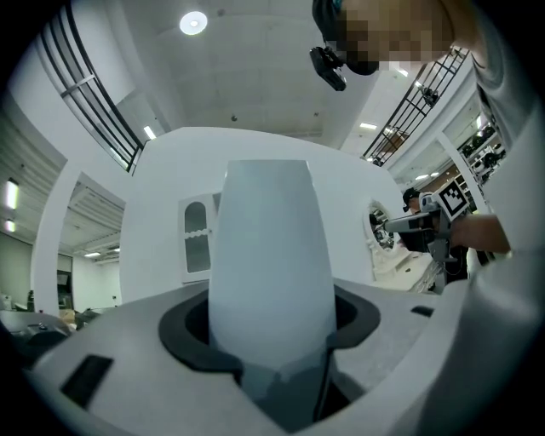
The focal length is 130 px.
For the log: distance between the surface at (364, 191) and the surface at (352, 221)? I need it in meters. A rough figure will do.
Approx. 0.60m.
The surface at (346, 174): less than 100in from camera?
Yes.
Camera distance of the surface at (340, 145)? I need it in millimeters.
Approx. 4697mm.
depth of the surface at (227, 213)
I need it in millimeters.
Approx. 93mm.
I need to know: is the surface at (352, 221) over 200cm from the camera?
No.
